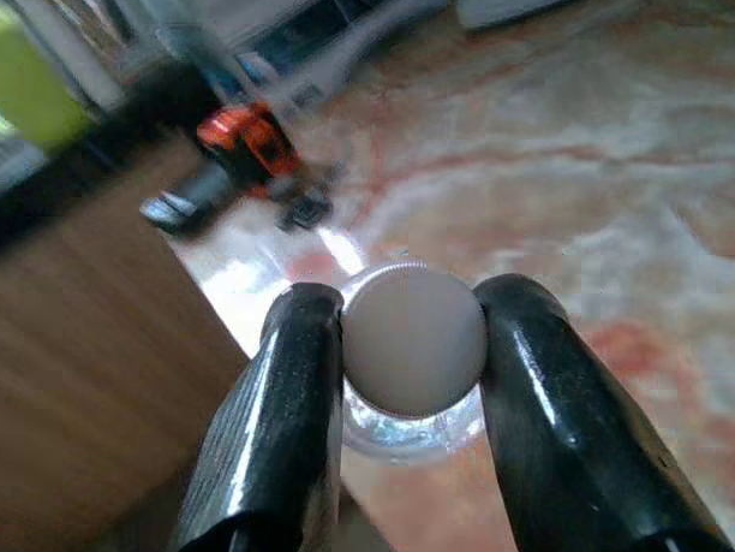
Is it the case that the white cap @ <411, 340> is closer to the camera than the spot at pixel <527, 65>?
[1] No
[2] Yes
2
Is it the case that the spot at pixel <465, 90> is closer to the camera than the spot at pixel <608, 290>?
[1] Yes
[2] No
2
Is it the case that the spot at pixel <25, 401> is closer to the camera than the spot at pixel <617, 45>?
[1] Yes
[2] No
2
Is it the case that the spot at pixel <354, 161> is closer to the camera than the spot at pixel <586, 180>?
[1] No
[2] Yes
1
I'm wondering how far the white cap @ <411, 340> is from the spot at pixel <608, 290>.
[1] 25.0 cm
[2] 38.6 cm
1
